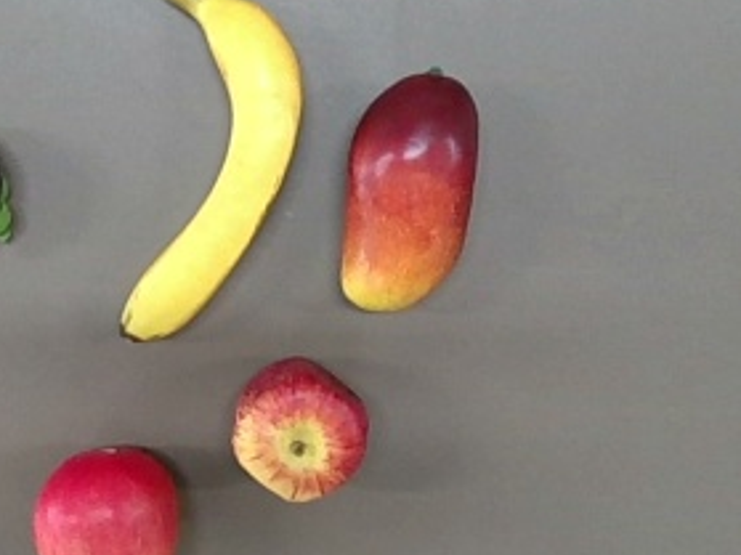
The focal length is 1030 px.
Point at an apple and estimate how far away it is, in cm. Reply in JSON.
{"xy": [298, 431], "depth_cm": 50.8}
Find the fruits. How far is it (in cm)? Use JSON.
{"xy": [107, 527], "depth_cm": 51.8}
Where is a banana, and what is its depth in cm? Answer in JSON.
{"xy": [232, 152], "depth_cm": 51.8}
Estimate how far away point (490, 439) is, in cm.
56.8
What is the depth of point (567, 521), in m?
0.574
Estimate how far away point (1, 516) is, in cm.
58.3
